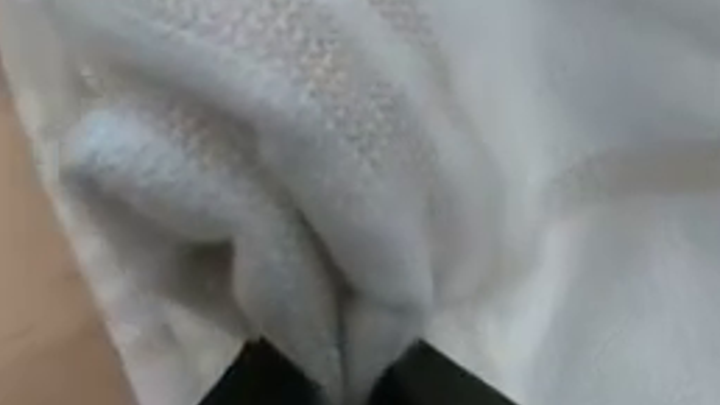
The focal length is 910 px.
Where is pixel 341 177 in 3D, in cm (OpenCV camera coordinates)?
(-0.2, -0.3, 10.0)

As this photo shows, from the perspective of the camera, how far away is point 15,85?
15.4 cm

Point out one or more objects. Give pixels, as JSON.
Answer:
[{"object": "towel", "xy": [258, 266]}]

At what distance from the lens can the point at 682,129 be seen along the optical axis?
163 millimetres

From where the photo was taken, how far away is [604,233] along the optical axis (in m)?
0.158

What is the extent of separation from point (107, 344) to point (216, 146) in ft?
0.231

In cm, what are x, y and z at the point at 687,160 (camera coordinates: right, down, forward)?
(5.5, -0.7, 16.4)

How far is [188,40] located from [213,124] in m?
0.010

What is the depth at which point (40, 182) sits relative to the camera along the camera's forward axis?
15.6 cm

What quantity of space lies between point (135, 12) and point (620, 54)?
9.0 centimetres

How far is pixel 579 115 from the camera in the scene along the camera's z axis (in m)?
0.155

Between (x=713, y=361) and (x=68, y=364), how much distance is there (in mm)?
111

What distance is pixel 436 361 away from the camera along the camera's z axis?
0.093 metres

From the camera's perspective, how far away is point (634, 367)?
0.160 meters

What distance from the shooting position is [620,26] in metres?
0.155
